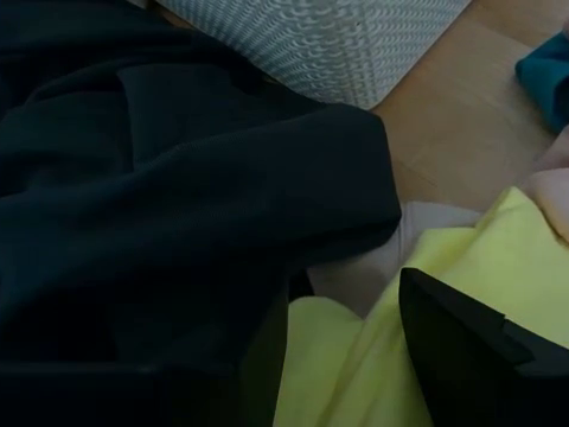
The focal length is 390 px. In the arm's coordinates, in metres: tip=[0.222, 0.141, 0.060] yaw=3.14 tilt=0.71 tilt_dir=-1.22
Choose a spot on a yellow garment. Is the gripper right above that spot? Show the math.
Yellow garment: pixel (503, 260)
Where the gripper would land: (369, 298)
Gap right in the image ≈ 0.047 m
Gap up in the image ≈ 0.007 m
Image right, in the arm's axes = (cos(yaw), sin(yaw)) = (cos(3.14), sin(3.14)) = (-1.000, 0.002)
Image up, in the arm's axes = (-sin(yaw), cos(yaw)) = (-0.002, -1.000)
Move = gap right * image right + gap up * image up = 0.047 * (-1.000, 0.002) + 0.007 * (-0.002, -1.000) = (-0.047, -0.007) m
New position = tip + move = (0.222, 0.141) + (-0.047, -0.007) = (0.175, 0.134) m
Distance to move = sqrt((-0.047)^2 + (-0.007)^2) = 0.048 m
Lined up (within 0.02 m)? 0.048 >= 0.02, so no
